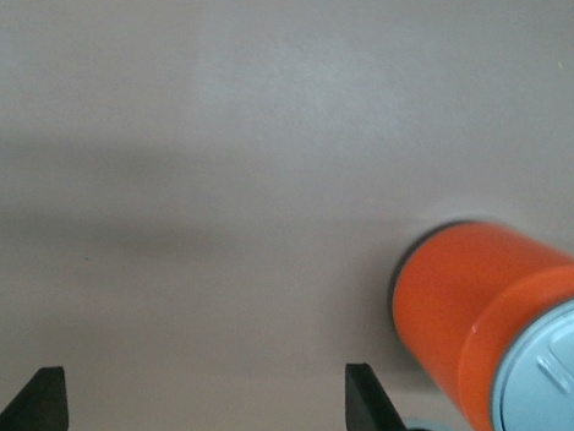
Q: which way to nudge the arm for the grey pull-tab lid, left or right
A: right
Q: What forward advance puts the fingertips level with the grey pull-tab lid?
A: about 172mm
